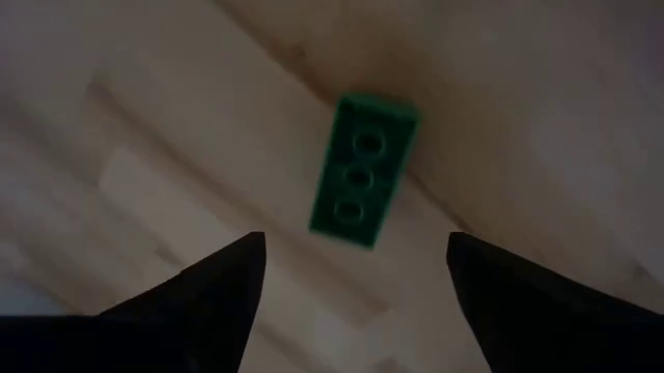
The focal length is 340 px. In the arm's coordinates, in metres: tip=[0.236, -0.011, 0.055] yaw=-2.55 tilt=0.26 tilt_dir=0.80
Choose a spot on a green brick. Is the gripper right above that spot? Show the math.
Green brick: pixel (363, 180)
Spot straight below the gripper: (380, 202)
Error right in the picture ≈ -0.007 m
Error up in the picture ≈ 0.009 m
Picture right, in the arm's axes = (cos(yaw), sin(yaw)) = (cos(-2.55), sin(-2.55)) = (-0.830, -0.558)
Picture up, in the arm's axes = (-sin(yaw), cos(yaw)) = (0.558, -0.830)
Move = error right × picture right + error up × picture up = -0.007 × (-0.830, -0.558) + 0.009 × (0.558, -0.830) = (0.011, -0.004) m
Target = tip + move = (0.236, -0.011) + (0.011, -0.004) = (0.247, -0.015) m
Length of the move = √(0.011² + (-0.004)²) = 0.012 m
Lined up (within 0.02 m)? 0.012 < 0.02, so yes
